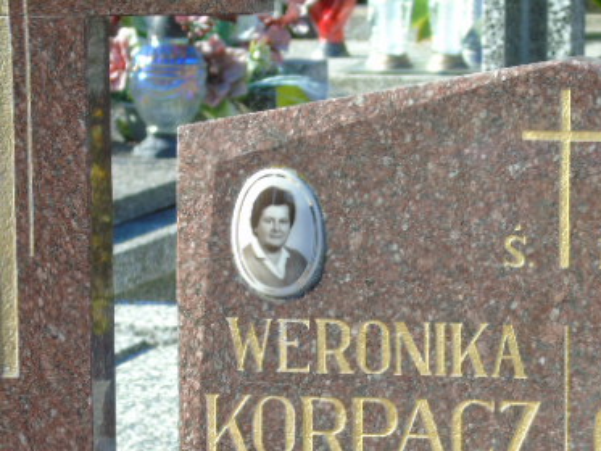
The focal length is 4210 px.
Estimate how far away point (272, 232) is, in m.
3.979
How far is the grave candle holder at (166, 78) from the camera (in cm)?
700.0
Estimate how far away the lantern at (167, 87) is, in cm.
700.0
